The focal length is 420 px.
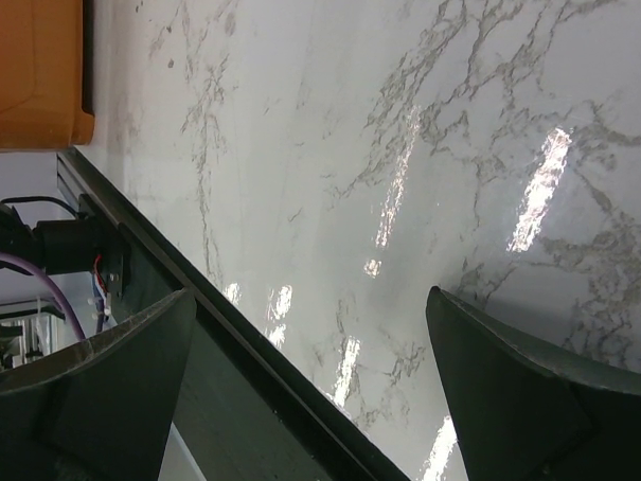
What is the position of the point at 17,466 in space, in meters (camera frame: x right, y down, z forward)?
(-0.046, 0.035, 0.062)

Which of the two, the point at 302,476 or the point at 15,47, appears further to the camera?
the point at 15,47

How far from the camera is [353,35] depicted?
17.4 cm

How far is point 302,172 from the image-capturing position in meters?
0.206

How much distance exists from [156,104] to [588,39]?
32.1 cm

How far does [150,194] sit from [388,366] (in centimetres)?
28.5

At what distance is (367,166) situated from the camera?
0.174 metres

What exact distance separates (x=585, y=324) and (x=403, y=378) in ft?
0.241

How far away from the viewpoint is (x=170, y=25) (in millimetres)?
313

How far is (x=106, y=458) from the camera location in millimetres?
86

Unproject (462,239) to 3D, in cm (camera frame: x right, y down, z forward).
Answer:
(4.9, 0.0, 14.3)

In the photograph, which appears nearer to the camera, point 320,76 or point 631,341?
point 631,341

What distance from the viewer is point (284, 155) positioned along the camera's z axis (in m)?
0.216

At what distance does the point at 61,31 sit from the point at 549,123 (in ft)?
1.681

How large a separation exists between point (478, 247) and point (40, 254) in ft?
1.468

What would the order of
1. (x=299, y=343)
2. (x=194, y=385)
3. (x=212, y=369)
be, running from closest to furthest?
(x=299, y=343), (x=212, y=369), (x=194, y=385)

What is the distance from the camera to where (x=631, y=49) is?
10.4cm

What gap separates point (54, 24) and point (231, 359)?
416 millimetres

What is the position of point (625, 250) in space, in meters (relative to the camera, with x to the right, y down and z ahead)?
(0.080, 0.003, 0.108)

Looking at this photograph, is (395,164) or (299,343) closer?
(395,164)

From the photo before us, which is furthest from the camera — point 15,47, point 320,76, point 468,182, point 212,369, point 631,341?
point 15,47

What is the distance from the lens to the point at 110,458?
88 mm

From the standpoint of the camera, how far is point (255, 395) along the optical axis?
25.4 cm
